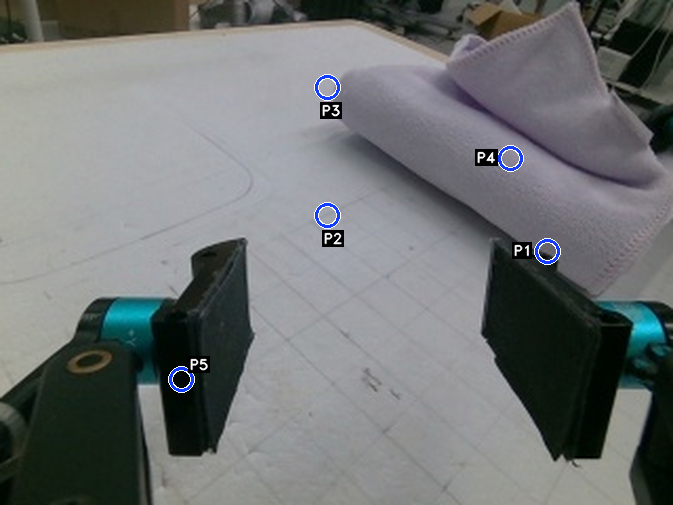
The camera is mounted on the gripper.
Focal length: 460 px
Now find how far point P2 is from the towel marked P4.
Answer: 9.7 cm
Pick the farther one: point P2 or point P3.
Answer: point P3
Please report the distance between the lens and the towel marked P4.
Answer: 23.3 cm
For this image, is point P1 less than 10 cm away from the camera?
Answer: no
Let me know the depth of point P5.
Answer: 7.1 cm
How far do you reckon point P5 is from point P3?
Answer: 34.3 cm
